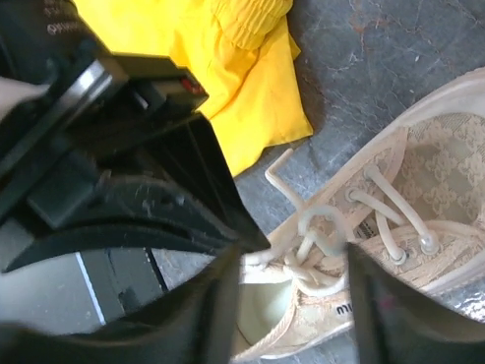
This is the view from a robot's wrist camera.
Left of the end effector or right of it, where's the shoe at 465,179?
right

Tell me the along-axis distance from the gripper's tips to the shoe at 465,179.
about 5.5 cm

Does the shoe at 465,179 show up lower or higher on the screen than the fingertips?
higher

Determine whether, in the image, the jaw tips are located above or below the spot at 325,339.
above

